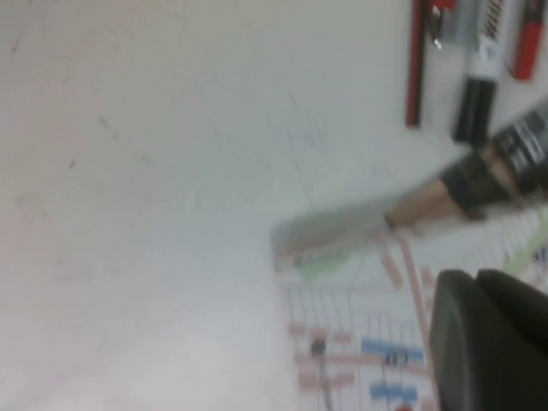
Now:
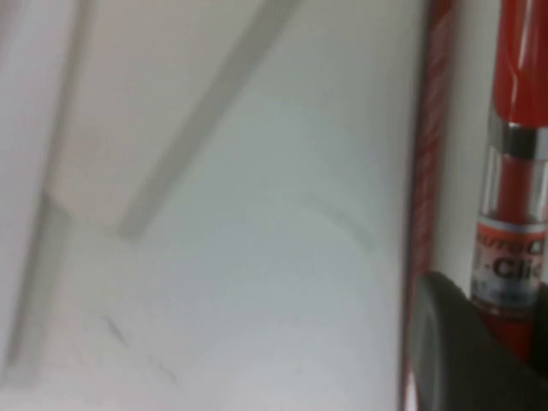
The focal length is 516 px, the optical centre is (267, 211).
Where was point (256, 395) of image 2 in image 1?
[319, 0]
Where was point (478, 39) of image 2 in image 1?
out of view
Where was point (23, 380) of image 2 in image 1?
out of view
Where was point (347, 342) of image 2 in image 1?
out of view
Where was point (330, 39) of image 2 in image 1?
out of view
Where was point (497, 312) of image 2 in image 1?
on the gripper
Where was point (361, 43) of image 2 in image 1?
out of view
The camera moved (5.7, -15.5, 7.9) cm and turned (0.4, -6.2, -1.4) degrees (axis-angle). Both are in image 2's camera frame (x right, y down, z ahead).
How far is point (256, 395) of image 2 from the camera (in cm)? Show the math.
In image 1: (319, 0)
Lens distortion: small
Without the rotation = (319, 0) rotated by (-0.4, 6.2, 1.4) degrees = (381, 3)
Disparity in y = 3 - 395 = -392 px
Pixels from centre = 3 - 211 = -208 px
Depth = (focal length × move down - pixels from centre × move ahead) / disparity = (516 × (-15.5) - (-208) × 7.9) / (-392) = (-7998 - (-1643.2)) / (-392) = -6354.8 / (-392) = 16.2 cm
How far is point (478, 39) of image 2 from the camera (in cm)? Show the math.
In image 1: out of view, so can't triangulate
Depth ≈ 13.5 cm
